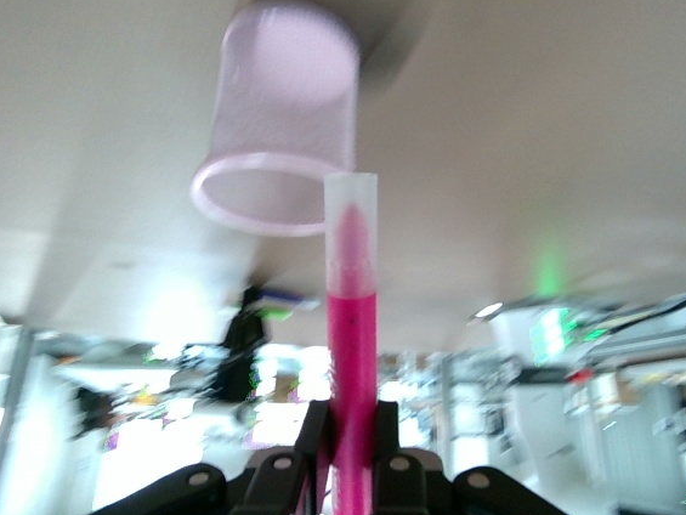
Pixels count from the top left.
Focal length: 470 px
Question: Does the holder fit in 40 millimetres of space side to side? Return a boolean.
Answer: false

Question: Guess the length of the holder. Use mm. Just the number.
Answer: 138

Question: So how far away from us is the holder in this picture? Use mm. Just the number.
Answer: 240

